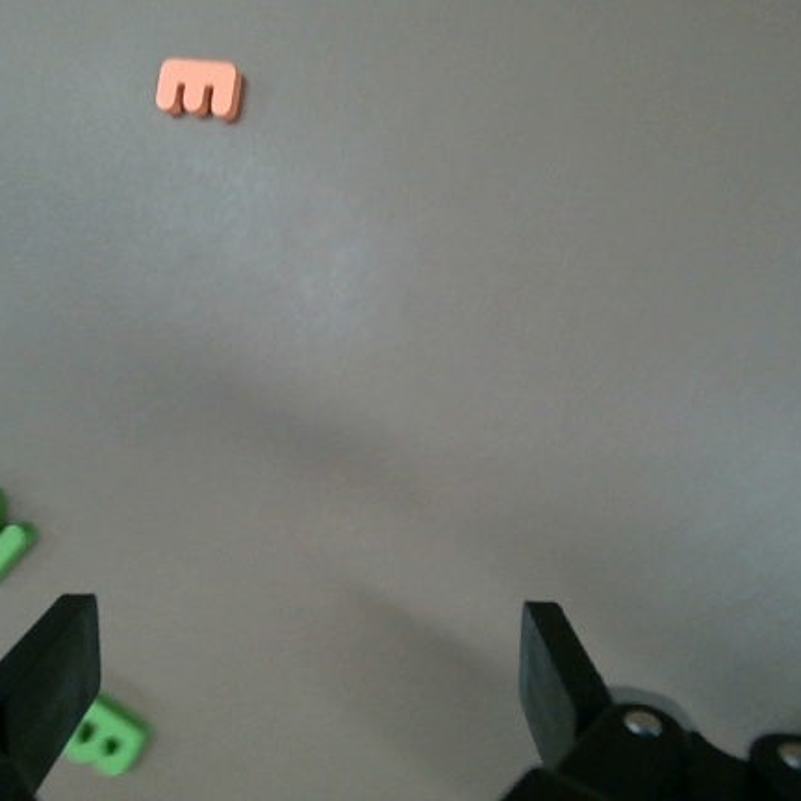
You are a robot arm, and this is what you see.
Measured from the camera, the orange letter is eleven inches away.
